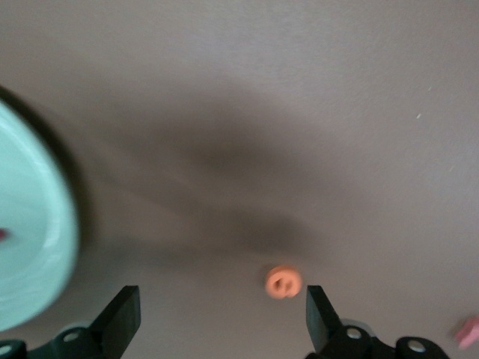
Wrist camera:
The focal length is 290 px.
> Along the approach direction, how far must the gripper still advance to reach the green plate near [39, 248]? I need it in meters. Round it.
0.05 m
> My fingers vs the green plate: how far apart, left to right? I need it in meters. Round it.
left 0.14 m
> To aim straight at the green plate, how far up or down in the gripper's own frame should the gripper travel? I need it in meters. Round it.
up 0.01 m
